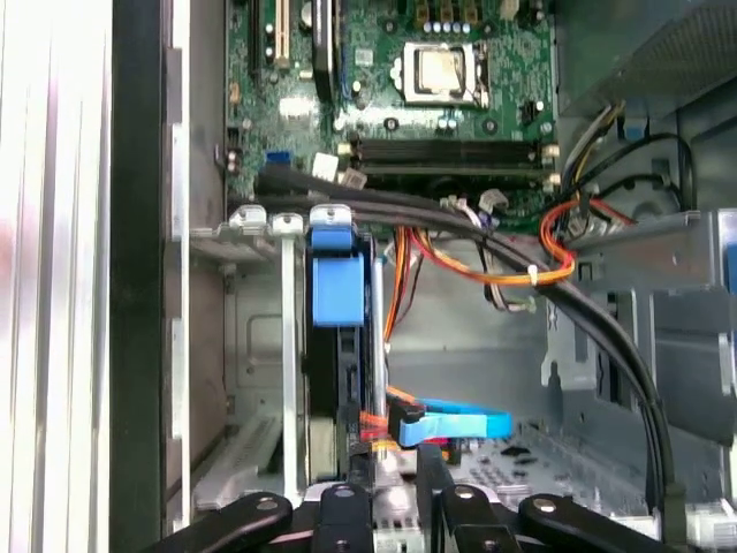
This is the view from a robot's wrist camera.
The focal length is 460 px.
1. Which is closer to where the photo was taken from, the spot at (364, 17) or the spot at (212, 153)?
It looks like the spot at (212, 153) is nearer.
2. please estimate depth for the spot at (431, 171)
Around 12.0 inches.
3. So how far away from us is the spot at (411, 527) in this picture?
7.1 inches.
4. Say how far the spot at (213, 160) is from the spot at (81, 454).
approx 9.2 inches
5. Depth of the spot at (707, 218) from the viewer?
8.0 inches.
6. So how far away from us is the spot at (81, 454) in this picture?
13.0 inches.
7. Distance of the spot at (411, 527) relative to the spot at (212, 153)?
9.5 inches or so.
8. What's the distance between the spot at (431, 171) and the spot at (707, 218)?
Roughly 6.2 inches.
